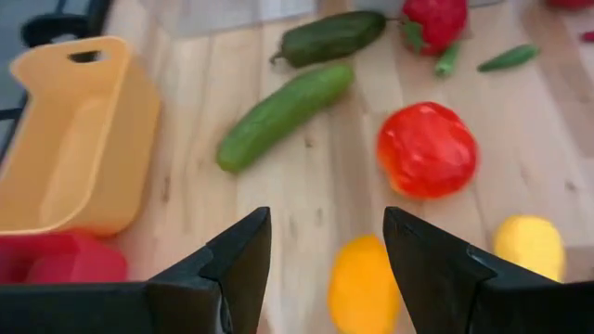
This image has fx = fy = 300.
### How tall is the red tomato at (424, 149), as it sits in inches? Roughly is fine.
2

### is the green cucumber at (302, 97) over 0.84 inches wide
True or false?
True

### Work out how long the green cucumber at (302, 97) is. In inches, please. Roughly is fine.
6

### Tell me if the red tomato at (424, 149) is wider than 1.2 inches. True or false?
True

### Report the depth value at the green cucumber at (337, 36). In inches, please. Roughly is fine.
13

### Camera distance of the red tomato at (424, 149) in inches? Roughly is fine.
9

